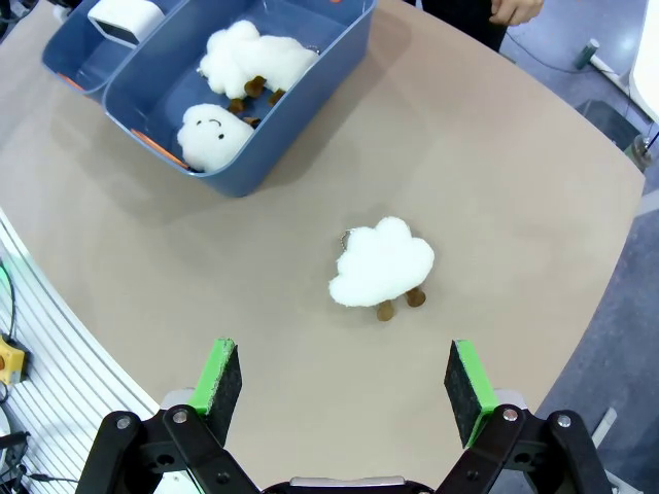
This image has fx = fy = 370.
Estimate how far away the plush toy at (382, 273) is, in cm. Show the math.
True span ≈ 8.6 cm
Opposite edges: (372, 305), (400, 219)
Span in the image = √((400 - 372)² + (305 - 219)²) = 90 px
Depth = focal length × true span / span in the image = 370 × 8.6 / 90 = 35.4 cm
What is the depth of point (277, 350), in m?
0.38
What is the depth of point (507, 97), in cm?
39.9
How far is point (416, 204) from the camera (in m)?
0.39
